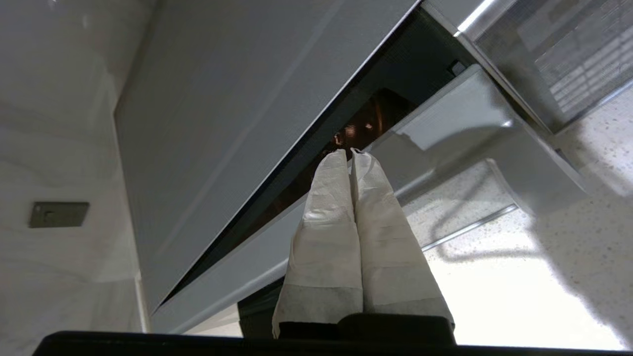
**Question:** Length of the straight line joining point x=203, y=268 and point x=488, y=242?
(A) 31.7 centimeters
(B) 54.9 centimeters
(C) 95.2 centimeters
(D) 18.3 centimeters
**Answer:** A

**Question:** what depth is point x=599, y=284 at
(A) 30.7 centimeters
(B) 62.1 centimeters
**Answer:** A

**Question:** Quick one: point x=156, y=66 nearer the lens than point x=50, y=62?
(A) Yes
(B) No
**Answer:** A

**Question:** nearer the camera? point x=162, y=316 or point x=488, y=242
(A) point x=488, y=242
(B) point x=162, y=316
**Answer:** B

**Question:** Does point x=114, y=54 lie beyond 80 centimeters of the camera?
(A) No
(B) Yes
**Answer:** A

